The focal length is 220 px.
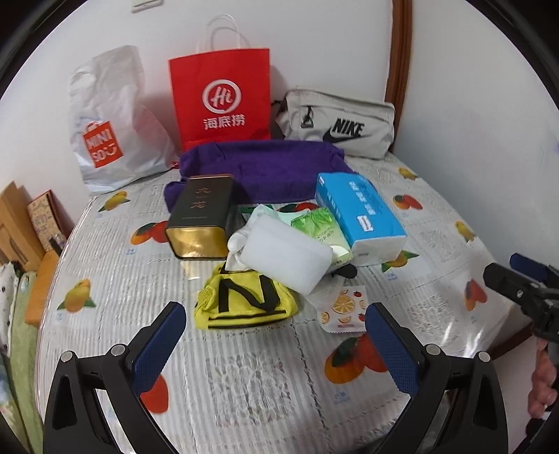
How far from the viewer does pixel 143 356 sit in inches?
2.46

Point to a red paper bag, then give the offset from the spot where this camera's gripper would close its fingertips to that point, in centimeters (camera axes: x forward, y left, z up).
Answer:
(222, 101), offset (27.0, 12.2, 35.4)

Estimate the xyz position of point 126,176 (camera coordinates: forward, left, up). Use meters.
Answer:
(0.383, 0.339, 0.149)

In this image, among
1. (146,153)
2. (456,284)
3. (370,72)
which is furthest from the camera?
(370,72)

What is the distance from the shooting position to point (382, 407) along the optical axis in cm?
15.0

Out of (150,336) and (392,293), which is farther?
(392,293)

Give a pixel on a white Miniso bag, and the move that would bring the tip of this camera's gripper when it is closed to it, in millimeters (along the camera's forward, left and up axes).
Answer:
[112,129], offset (156, 323, 258)

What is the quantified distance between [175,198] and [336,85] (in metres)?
0.611

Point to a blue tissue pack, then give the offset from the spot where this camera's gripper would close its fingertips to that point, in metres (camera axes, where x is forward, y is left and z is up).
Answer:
(360, 213), offset (0.135, -0.111, 0.073)

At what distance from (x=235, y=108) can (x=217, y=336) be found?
464mm

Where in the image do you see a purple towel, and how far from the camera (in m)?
(266,171), 0.437 m

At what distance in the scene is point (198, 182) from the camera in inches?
11.72

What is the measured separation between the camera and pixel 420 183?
47.0 cm

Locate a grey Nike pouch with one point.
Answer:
[337,126]

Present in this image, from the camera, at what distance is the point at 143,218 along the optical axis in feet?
1.098

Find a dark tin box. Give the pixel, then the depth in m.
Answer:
(201, 218), 0.244 m

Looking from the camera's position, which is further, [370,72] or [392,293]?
[370,72]

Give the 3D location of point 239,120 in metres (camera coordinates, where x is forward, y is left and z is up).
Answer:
(0.445, 0.088, 0.290)

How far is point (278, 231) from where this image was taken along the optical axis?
0.666 feet

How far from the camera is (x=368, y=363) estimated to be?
0.187 metres

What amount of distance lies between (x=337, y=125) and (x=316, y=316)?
47.0 centimetres

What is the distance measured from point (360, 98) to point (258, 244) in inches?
21.15

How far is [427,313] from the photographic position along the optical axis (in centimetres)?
22.2
